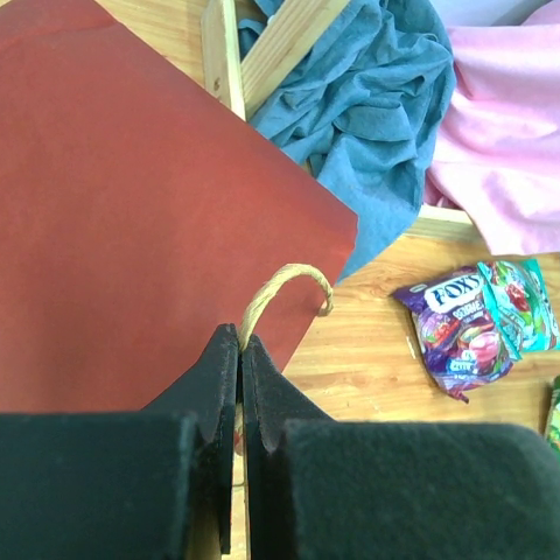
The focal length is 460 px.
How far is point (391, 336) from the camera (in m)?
0.51
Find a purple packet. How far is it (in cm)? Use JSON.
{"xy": [463, 349], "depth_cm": 50.3}
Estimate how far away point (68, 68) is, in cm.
24.5
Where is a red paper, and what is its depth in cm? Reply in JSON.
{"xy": [72, 212], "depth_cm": 22.0}
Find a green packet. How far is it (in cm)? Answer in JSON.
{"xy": [516, 285], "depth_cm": 59.2}
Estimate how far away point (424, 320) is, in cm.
50.4
